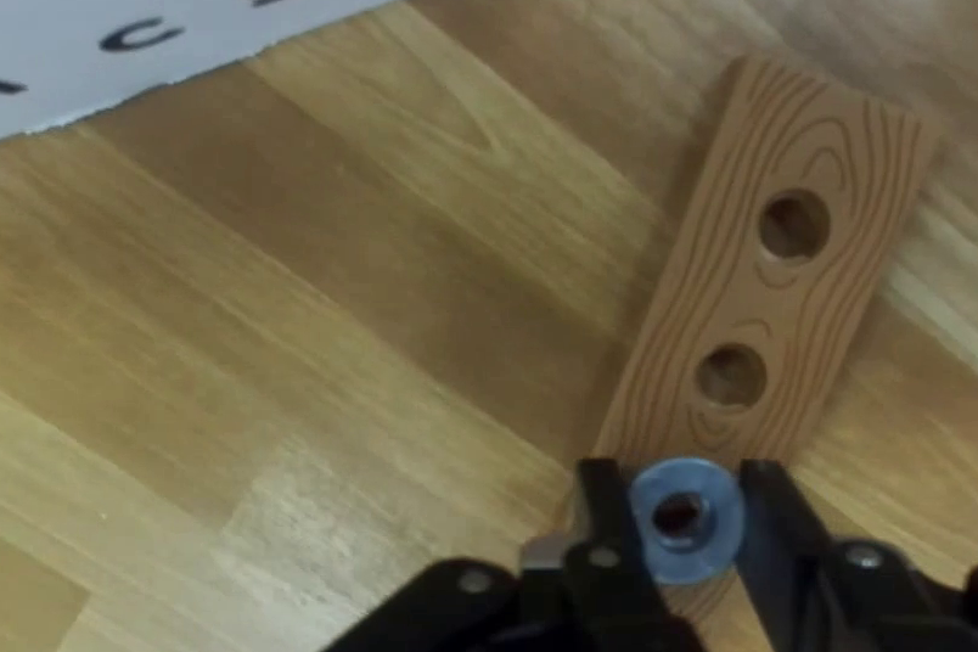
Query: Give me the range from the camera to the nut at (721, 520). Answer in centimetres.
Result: Approx. 17.1 cm.
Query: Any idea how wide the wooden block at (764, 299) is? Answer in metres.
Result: Approx. 0.040 m.
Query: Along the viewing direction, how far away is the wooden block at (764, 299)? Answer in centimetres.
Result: Approx. 17.3 cm.
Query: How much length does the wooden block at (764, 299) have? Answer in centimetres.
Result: Approx. 7.4 cm.
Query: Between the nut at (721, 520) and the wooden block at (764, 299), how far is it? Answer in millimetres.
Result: Approx. 43 mm.
